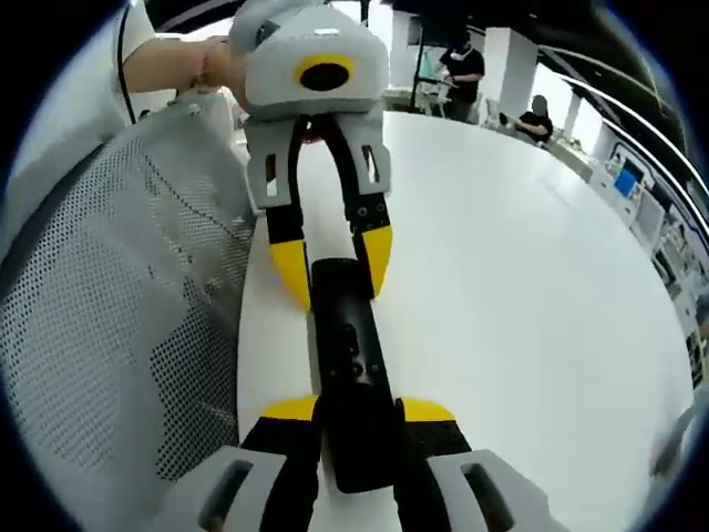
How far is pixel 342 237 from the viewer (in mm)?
211

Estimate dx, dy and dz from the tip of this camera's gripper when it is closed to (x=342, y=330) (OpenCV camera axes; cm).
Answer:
(-1.9, -2.7, 1.4)

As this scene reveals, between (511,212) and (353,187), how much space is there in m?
0.252

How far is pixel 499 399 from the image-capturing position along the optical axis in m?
0.123

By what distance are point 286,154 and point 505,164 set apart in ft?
1.661

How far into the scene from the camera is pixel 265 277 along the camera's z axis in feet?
0.585

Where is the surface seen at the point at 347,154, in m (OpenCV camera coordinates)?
(-0.006, -0.086, 0.139)

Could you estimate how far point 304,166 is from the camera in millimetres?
305

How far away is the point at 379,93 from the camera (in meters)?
0.104

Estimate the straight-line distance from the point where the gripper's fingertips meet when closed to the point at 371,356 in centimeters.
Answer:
1.4

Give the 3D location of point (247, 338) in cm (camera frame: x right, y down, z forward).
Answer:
(-7.4, 3.7, 14.6)

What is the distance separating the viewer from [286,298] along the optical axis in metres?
0.167

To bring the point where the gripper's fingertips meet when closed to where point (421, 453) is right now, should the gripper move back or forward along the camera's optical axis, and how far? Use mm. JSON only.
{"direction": "back", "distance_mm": 68}

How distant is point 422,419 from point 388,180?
14.0cm

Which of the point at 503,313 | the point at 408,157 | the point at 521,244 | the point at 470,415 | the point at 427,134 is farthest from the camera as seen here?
the point at 427,134

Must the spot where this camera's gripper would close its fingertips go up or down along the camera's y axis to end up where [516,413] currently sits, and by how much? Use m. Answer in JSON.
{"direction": "down", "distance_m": 0.035}

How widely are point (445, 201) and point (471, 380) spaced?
0.702 ft

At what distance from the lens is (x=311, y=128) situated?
5.85 inches

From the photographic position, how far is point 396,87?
1.694 meters

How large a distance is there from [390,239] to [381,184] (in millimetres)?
38

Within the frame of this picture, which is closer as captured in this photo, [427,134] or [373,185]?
[373,185]

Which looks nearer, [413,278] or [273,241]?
[273,241]

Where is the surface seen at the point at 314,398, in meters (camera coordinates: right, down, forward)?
(-0.020, 0.055, 0.102)

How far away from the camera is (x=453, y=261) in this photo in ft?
0.652

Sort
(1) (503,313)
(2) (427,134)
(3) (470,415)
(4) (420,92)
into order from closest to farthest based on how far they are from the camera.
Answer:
(3) (470,415) → (1) (503,313) → (2) (427,134) → (4) (420,92)

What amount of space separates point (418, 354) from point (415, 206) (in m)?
0.170

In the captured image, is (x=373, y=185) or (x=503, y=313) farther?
(x=503, y=313)
